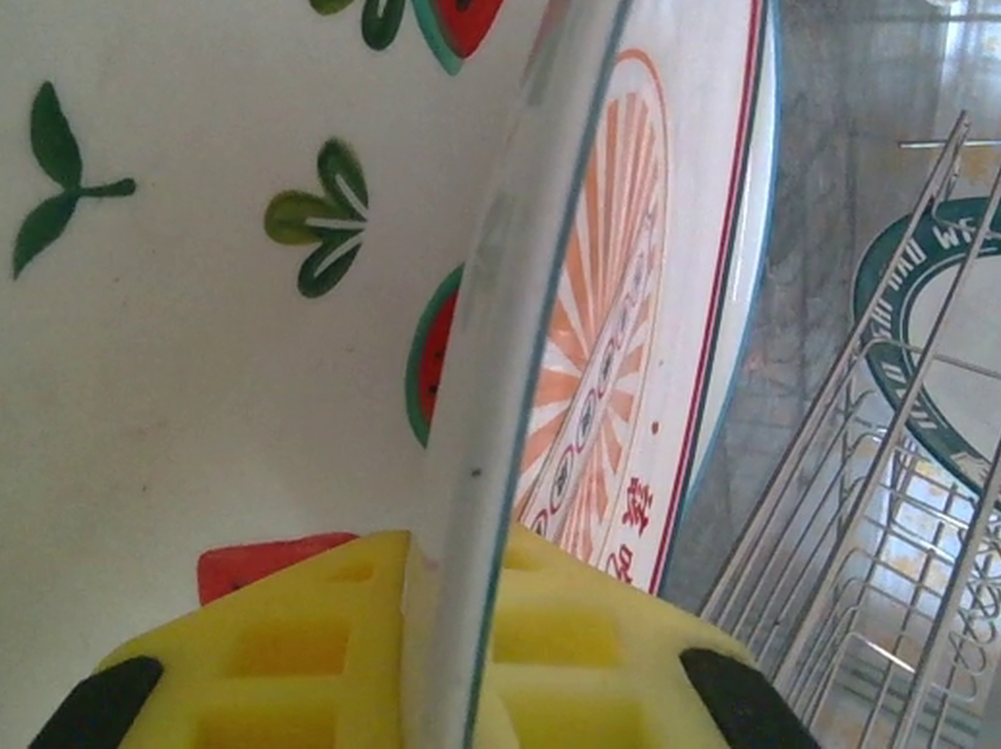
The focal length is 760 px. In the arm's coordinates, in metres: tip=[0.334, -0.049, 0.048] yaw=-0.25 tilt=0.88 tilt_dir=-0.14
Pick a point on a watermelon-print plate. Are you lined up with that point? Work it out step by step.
Watermelon-print plate: at (113, 306)
Where the gripper would land if lowered vertically: (251, 458)
Offset right in the image: about -0.016 m
Offset up in the image: about 0.031 m
Image right, in the arm's axes = (cos(yaw), sin(yaw)) = (cos(-0.25), sin(-0.25)) = (0.969, -0.247)
Image up, in the arm's axes = (-sin(yaw), cos(yaw)) = (0.247, 0.969)
Move = offset right * image right + offset up * image up = -0.016 * (0.969, -0.247) + 0.031 * (0.247, 0.969) = (-0.008, 0.034) m
Goal = tip + move = (0.334, -0.049) + (-0.008, 0.034) = (0.326, -0.015) m
Length of the move = sqrt((-0.008)^2 + 0.034^2) = 0.035 m
Lined up (within 0.02 m)? 0.035 >= 0.02, so no
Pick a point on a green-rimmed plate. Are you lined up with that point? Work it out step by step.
Green-rimmed plate: at (982, 382)
Where the gripper would land if lowered vertically: (251, 458)
Offset right in the image: about 0.281 m
Offset up in the image: about -0.080 m, ignoring height (the point only appears above the landing spot because of the viewpoint)
Image right, in the arm's axes = (cos(yaw), sin(yaw)) = (cos(-0.25), sin(-0.25)) = (0.969, -0.247)
Image up, in the arm's axes = (-sin(yaw), cos(yaw)) = (0.247, 0.969)
Move = offset right * image right + offset up * image up = 0.281 * (0.969, -0.247) + (-0.080) * (0.247, 0.969) = (0.253, -0.147) m
Goal = tip + move = (0.334, -0.049) + (0.253, -0.147) = (0.587, -0.196) m
Length of the move = sqrt(0.253^2 + (-0.147)^2) = 0.293 m
Lined up (within 0.02 m)? 0.293 >= 0.02, so no
